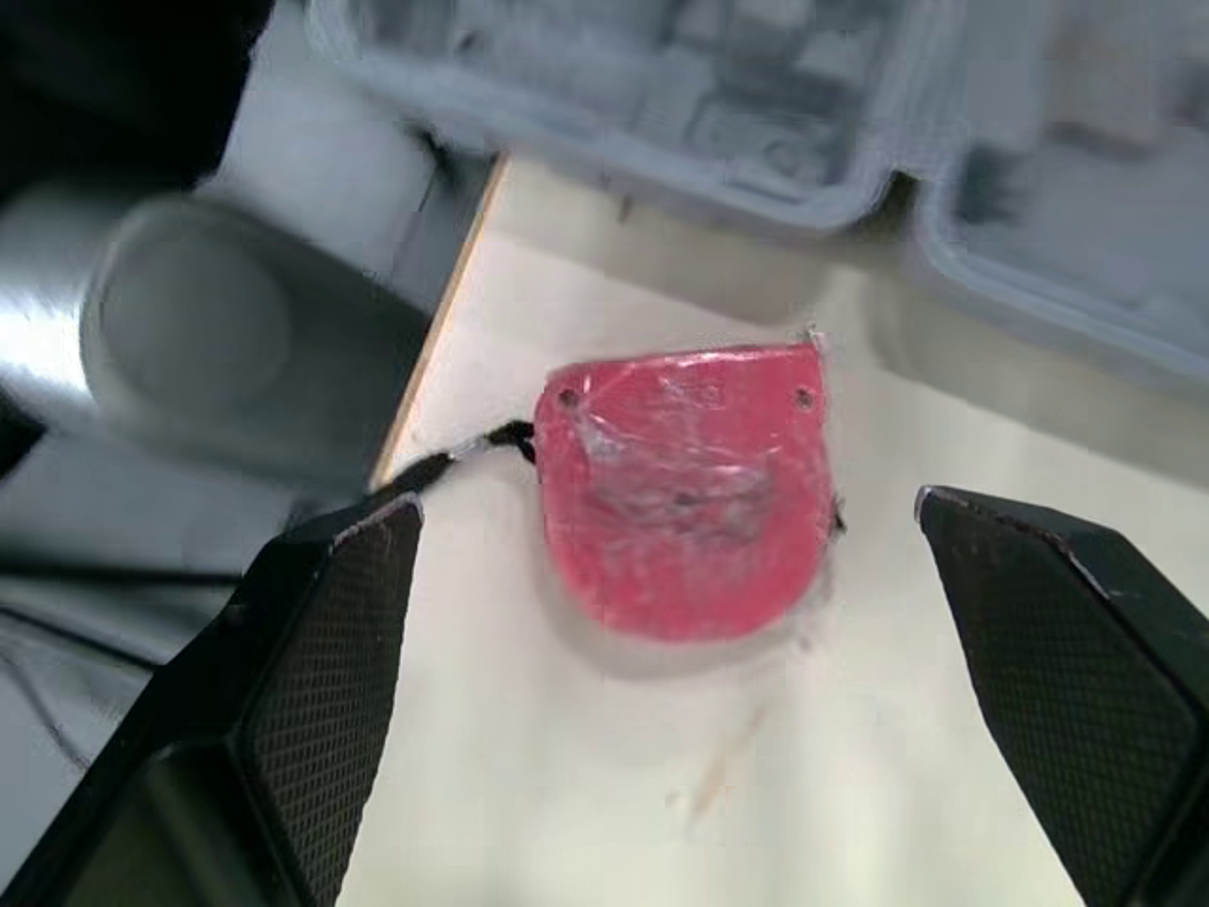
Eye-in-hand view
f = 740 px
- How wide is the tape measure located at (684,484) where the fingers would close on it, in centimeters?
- approximately 5.6 cm
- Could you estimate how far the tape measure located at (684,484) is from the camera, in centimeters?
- approximately 14.1 cm
